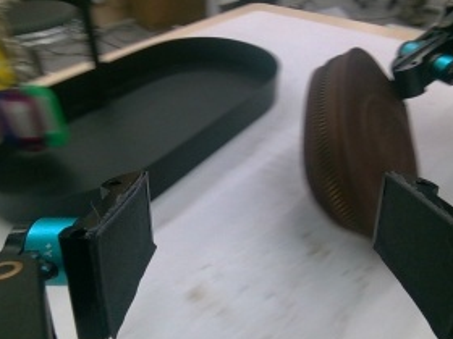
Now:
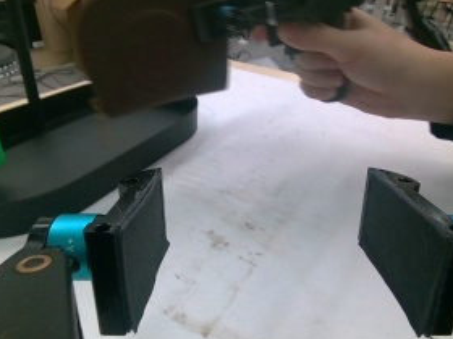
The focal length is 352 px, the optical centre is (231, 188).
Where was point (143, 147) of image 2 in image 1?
[219, 123]
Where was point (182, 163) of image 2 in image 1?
[263, 142]
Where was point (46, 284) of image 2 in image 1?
on the gripper
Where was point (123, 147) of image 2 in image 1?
[194, 120]
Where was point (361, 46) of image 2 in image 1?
out of view
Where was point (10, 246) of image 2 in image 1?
hidden
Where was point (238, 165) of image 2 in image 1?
hidden
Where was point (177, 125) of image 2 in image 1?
[256, 94]
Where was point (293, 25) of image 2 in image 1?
out of view
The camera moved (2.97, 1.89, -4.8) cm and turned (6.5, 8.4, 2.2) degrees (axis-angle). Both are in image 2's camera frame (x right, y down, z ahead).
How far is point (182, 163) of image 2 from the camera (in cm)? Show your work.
In image 1: (263, 142)
Lens distortion: small
Without the rotation = (263, 142) rotated by (-6.5, -8.4, -2.2) degrees = (210, 182)
Shift in x = 210 - 182 = 28 px
Pixels from centre = 210 - 231 = -21 px
Depth = (focal length * move right - pixels from centre * move ahead) / shift = (352 * 2.97 - (-21) * (-4.8)) / 28 = (1045.44 - 100.8) / 28 = 944.64 / 28 = 33.7 cm
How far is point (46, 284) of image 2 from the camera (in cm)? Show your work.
In image 1: it moves with the camera, so can't triangulate
Depth: about 6.1 cm
